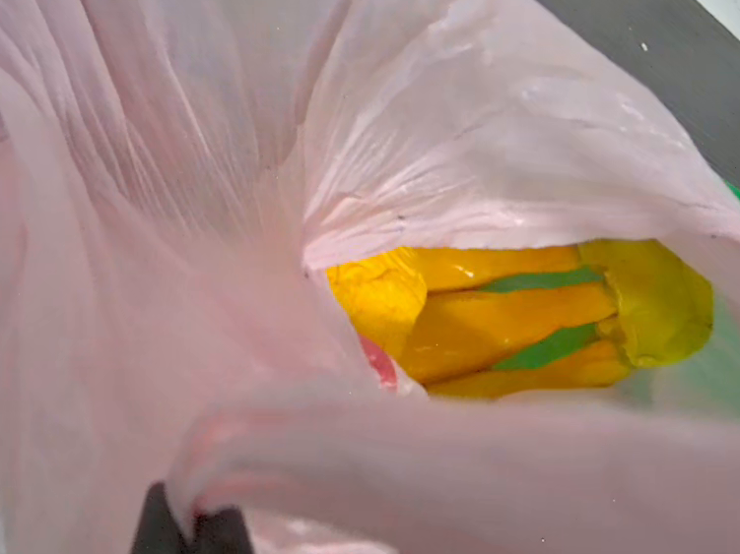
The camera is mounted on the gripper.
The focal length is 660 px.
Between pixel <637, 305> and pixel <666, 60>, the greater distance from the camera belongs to pixel <666, 60>.
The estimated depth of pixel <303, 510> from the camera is 10 cm.
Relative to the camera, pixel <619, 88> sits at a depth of 19 cm.
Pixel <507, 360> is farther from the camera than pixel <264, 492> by 21 cm.
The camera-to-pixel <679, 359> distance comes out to 27 cm.
